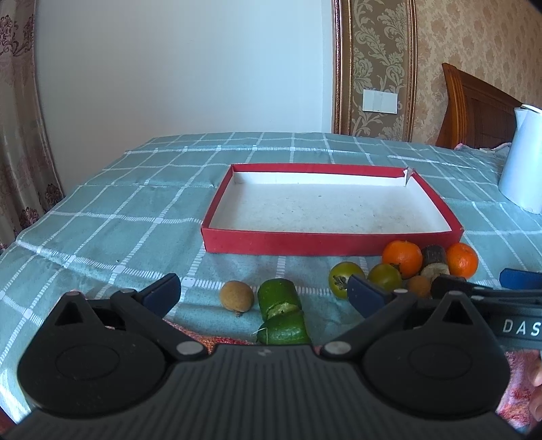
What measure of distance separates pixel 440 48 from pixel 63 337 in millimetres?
1436

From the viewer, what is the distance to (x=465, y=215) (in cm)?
32.2

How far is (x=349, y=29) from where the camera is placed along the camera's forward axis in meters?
0.693

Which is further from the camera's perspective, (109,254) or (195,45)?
(195,45)

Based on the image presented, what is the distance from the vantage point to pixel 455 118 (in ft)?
2.809

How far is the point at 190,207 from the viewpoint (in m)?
0.361

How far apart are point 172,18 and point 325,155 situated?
2.501ft

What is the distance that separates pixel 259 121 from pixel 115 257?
78.8cm

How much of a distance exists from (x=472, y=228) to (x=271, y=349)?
0.394 metres

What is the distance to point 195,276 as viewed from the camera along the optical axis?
24.3 centimetres

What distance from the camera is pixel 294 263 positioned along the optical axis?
0.849 feet

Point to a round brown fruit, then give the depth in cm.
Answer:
(235,298), 19.7 cm

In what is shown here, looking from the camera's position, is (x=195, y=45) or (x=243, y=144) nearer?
(x=243, y=144)

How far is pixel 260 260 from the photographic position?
0.865 feet

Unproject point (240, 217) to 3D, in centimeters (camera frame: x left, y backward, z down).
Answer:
(3.1, -32.9, 0.4)

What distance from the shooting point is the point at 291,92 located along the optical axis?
2.881ft

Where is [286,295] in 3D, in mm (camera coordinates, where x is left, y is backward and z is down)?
(-18, -188, 63)

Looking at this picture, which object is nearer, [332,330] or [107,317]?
[107,317]
